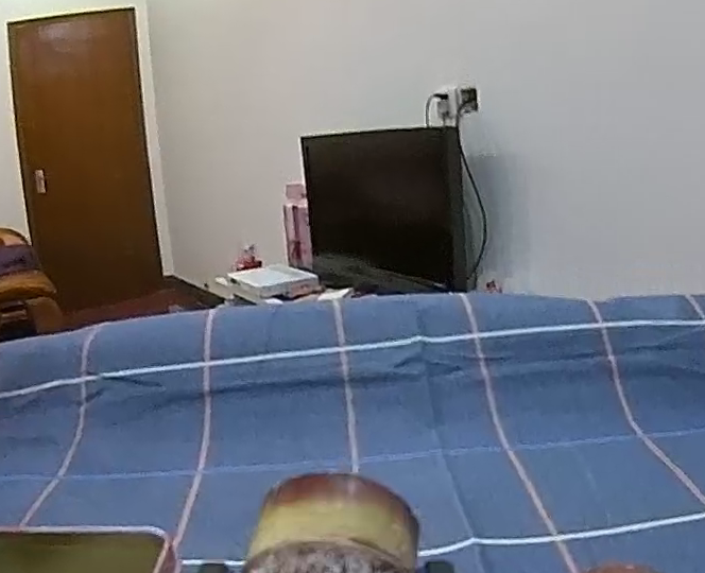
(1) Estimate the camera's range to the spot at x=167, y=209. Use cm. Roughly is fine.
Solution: Roughly 441 centimeters from the viewpoint.
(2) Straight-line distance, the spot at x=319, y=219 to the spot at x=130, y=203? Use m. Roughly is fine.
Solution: Best guess: 2.52 meters.
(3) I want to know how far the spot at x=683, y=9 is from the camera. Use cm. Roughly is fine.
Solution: The depth is 112 centimeters.
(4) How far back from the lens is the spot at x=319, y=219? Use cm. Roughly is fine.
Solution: It's about 225 centimeters away.
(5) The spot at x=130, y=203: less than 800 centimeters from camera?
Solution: Yes
